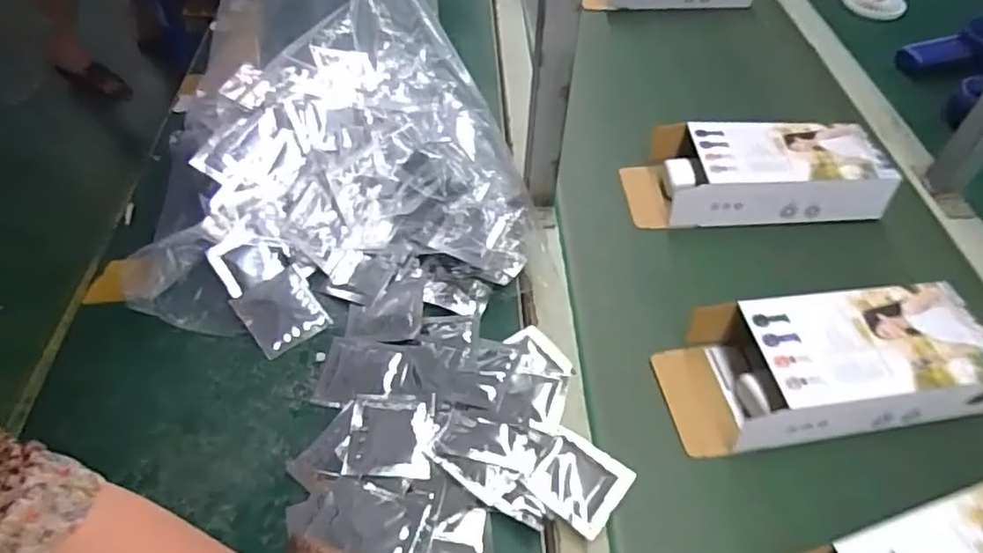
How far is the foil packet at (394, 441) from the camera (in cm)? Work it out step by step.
Edges: (347, 436), (433, 436)
True size ≈ 6.6 cm
Apparent size = 433 − 347 = 86 px
Focal length ≈ 610 px
Depth = focal length × true size / apparent size = 610 × 6.6 / 86 = 46.8 cm
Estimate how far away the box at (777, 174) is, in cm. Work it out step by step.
Edges: (620, 182), (897, 170)
True size ≈ 30.3 cm
Apparent size = √((897 − 620)² + (182 − 170)²) = 277 px
Depth = focal length × true size / apparent size = 610 × 30.3 / 277 = 66.7 cm
